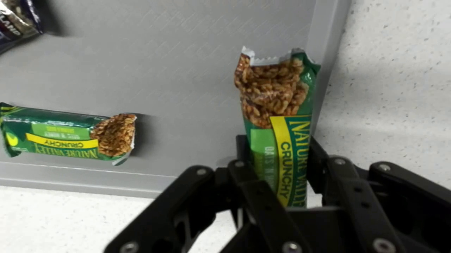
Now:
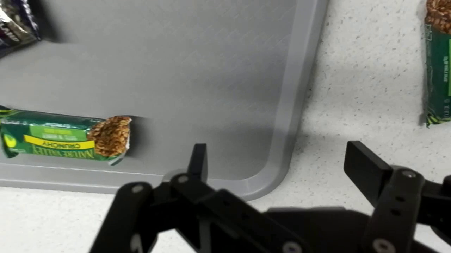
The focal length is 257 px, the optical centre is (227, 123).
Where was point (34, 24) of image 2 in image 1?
[36, 17]
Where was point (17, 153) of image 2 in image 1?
[19, 152]
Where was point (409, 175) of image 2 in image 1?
on the gripper
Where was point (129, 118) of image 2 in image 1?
[135, 116]
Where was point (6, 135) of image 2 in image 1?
[8, 134]
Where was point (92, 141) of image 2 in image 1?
[96, 140]
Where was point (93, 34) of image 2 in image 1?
[96, 26]
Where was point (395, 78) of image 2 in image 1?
[426, 73]
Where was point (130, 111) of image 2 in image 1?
[135, 109]
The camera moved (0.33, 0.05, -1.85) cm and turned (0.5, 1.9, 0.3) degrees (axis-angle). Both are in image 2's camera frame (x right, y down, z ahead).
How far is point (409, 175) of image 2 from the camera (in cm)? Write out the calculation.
Match in image 1: it moves with the camera, so can't triangulate
Estimated depth: about 11.0 cm
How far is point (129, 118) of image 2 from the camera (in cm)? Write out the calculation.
Match in image 1: (135, 116)
Lens distortion: small
With the camera's turn undone = (135, 116) rotated by (-0.5, -1.9, -0.3) degrees = (125, 119)
Disparity in x = 125 - 129 = -4 px, too small to triangulate
Estimated depth: about 25.5 cm
